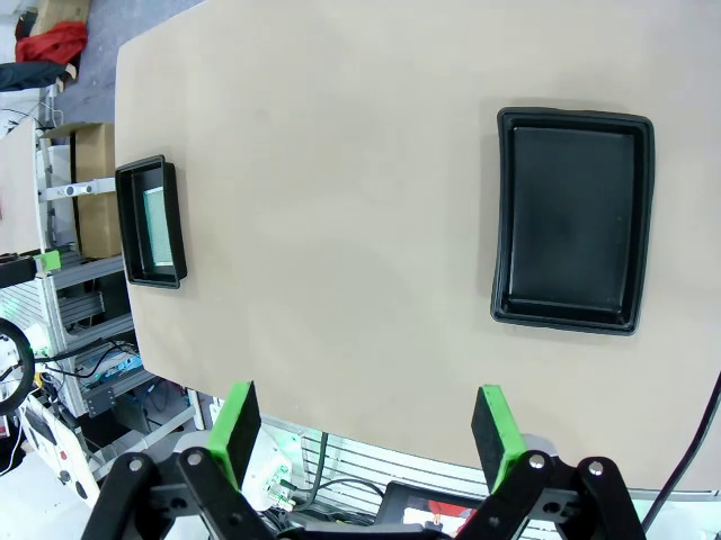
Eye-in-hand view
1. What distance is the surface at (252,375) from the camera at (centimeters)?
54.6
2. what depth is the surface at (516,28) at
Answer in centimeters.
30.4
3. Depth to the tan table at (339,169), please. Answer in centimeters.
41.6
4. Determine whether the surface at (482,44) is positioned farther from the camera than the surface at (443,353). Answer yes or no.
No
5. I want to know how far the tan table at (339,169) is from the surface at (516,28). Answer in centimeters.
23.3
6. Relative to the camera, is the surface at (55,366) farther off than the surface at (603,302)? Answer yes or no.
Yes
